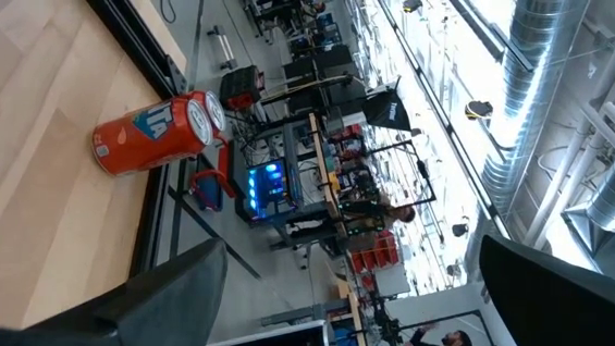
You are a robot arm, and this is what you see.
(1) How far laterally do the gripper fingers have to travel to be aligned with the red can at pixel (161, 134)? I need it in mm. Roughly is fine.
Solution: The lateral shift required before the jaws line up with the red can at pixel (161, 134) is 178 mm to the left.
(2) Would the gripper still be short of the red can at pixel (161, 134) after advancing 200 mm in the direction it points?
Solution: yes
